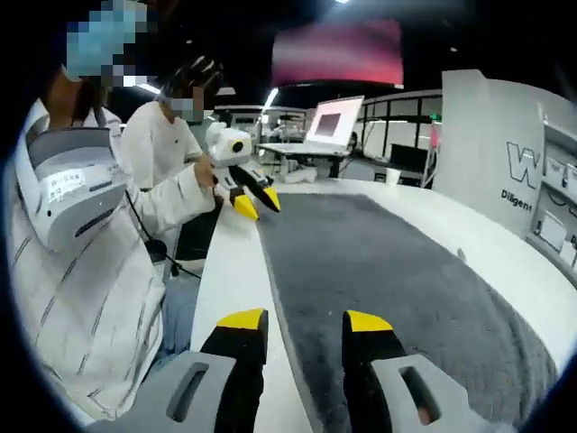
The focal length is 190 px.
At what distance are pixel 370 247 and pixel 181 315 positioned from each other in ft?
1.211

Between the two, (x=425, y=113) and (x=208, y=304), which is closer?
(x=208, y=304)

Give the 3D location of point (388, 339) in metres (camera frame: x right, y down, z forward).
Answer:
(0.042, 0.054, 0.071)

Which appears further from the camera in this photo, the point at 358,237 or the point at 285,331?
the point at 358,237

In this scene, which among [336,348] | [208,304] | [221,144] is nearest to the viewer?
[336,348]

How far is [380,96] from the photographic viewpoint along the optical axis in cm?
373.9

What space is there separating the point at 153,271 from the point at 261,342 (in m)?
0.340

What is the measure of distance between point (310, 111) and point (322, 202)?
22.056 ft

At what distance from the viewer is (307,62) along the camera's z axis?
60.8 centimetres

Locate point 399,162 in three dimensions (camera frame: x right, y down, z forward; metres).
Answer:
(2.030, -1.243, 3.302)

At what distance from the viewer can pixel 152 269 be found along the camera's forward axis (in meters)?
0.291

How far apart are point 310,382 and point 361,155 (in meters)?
3.358

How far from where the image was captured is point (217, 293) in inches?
7.12

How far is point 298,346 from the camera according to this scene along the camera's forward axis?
0.430 ft

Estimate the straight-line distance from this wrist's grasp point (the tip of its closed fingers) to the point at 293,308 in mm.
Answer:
50

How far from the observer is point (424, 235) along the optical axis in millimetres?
347

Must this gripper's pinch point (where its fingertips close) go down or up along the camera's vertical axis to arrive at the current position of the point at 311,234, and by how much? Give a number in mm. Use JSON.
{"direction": "up", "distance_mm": 39}

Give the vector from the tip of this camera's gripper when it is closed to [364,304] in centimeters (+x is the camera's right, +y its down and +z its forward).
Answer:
(5.7, 2.7, 5.0)

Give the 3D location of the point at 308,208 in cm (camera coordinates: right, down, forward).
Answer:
(2.3, -3.6, 42.2)

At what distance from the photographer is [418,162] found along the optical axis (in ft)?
9.161

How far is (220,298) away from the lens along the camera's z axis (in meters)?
0.176

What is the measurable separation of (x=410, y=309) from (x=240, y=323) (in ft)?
0.575

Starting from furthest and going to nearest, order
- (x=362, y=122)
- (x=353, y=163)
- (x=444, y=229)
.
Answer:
(x=362, y=122) → (x=353, y=163) → (x=444, y=229)

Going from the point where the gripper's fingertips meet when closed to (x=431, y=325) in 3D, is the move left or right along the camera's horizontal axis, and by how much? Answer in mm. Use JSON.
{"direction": "right", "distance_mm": 127}

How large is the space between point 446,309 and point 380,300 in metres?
0.091

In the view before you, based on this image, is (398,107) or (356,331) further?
(398,107)

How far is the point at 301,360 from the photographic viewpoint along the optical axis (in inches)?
4.70
